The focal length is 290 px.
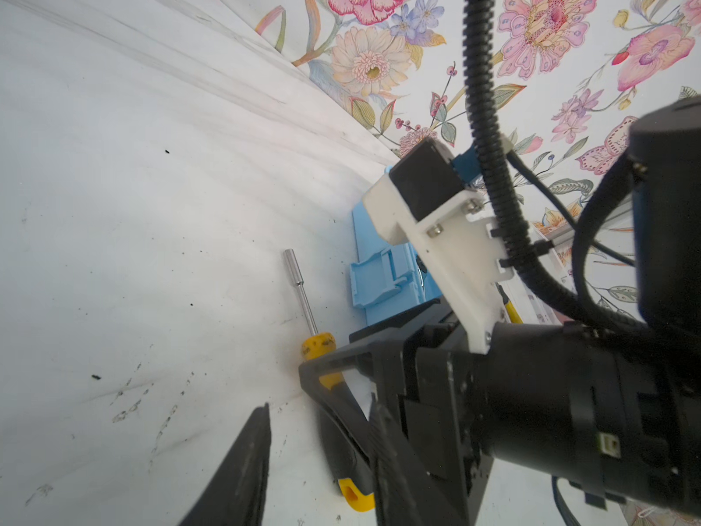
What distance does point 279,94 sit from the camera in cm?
39.8

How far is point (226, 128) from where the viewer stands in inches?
11.47

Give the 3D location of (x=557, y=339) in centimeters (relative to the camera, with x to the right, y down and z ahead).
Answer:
(8.3, 2.8, 12.9)

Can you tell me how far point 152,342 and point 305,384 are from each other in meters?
0.094

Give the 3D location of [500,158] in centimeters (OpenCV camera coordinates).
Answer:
(6.0, -4.0, 12.6)

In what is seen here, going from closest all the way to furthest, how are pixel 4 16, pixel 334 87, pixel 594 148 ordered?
pixel 4 16 → pixel 334 87 → pixel 594 148

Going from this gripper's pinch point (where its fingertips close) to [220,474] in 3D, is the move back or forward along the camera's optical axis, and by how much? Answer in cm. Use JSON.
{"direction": "back", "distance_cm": 3.0}

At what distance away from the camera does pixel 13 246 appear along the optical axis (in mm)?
137

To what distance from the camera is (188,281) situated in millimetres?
195

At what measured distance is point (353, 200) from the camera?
40.2 cm

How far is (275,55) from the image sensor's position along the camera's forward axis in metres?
0.443

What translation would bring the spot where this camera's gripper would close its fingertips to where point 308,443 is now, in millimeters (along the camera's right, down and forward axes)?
(-19, 68, 110)

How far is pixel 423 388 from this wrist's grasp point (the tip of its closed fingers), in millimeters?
44

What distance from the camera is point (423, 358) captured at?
4.60 inches

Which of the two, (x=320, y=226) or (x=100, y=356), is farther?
(x=320, y=226)

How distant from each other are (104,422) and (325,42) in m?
0.562

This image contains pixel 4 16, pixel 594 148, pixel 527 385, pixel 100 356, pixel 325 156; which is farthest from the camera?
pixel 594 148

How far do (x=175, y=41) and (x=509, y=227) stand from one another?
0.369m

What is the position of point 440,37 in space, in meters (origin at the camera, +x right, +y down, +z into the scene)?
(0.147, -0.350, 0.500)

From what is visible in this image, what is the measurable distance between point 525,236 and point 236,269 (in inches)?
7.46

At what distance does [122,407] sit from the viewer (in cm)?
14.2

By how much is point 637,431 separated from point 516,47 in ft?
1.960

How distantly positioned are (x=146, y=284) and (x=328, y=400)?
131mm

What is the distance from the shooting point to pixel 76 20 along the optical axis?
0.727 ft

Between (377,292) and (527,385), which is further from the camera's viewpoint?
(377,292)

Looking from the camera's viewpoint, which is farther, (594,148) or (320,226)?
(594,148)

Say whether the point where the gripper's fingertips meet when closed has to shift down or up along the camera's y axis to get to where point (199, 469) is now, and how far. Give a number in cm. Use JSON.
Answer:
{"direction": "down", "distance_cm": 5.6}
